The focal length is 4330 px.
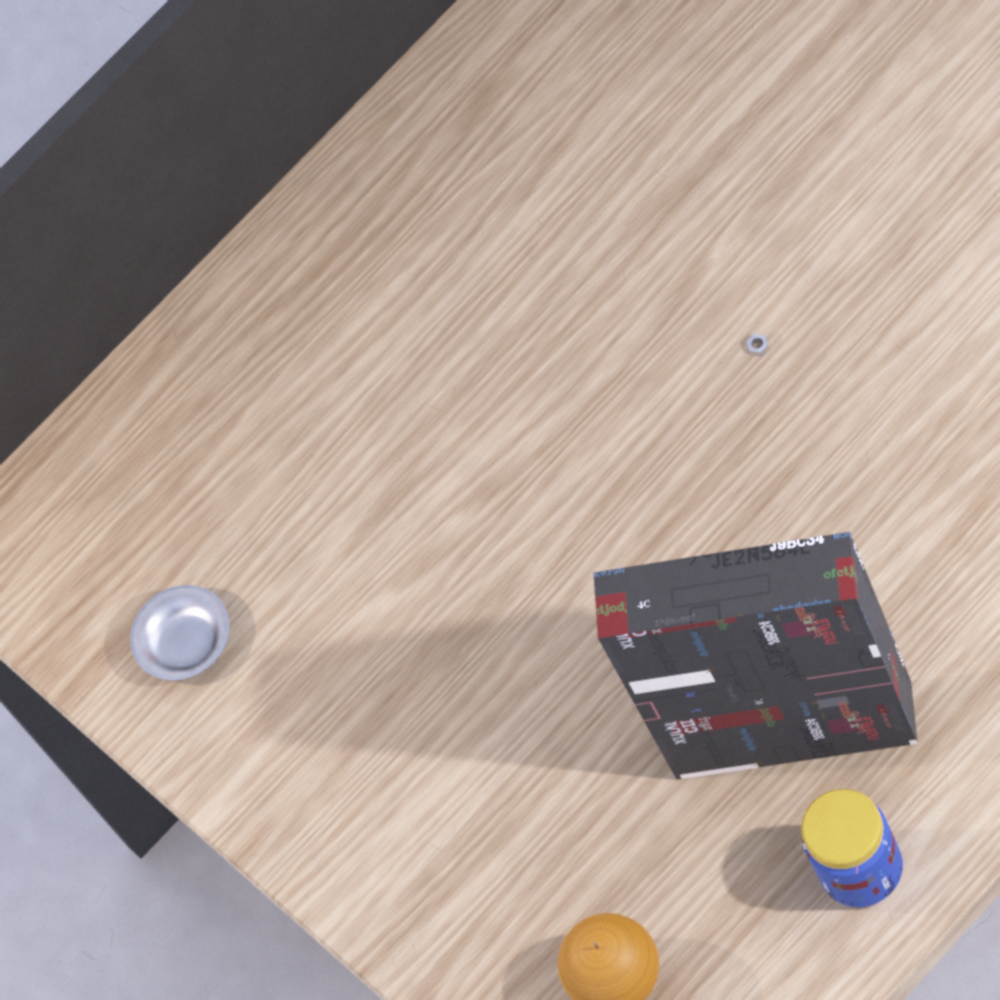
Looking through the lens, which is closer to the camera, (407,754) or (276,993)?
(407,754)

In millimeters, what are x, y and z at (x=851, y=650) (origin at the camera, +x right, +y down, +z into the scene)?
(264, 113, 3253)

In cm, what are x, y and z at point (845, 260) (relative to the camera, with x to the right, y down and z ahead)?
(28.9, -20.0, 362.2)

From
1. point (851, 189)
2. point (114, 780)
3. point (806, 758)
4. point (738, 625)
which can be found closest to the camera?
point (738, 625)

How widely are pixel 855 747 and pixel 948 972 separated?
688mm

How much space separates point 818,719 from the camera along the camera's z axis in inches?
132.35

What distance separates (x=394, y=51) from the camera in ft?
12.506

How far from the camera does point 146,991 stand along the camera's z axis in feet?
13.901

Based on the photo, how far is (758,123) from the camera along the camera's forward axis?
3.702m

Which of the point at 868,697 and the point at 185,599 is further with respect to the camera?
the point at 185,599

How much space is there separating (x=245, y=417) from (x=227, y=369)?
52 mm

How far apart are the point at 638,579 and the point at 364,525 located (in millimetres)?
458

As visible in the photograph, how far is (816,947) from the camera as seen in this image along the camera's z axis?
336.0 centimetres

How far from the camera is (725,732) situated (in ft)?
11.071

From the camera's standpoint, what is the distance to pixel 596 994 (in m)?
3.326

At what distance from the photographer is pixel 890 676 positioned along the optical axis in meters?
3.304
